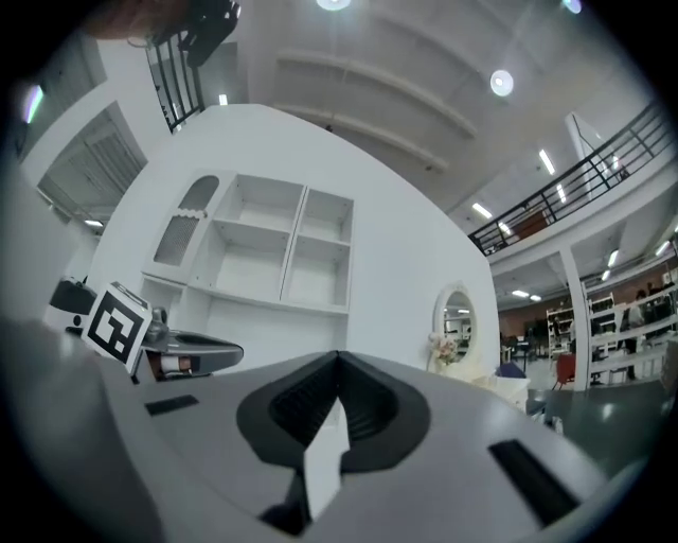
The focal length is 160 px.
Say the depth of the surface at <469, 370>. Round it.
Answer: 94 centimetres
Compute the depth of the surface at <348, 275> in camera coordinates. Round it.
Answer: 71 centimetres
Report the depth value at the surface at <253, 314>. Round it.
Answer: 75 centimetres
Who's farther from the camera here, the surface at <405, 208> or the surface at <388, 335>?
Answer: the surface at <405, 208>
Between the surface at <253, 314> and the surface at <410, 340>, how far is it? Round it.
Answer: 96 centimetres
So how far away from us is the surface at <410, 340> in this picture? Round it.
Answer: 95 centimetres
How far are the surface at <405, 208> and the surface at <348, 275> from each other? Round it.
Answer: 101 centimetres
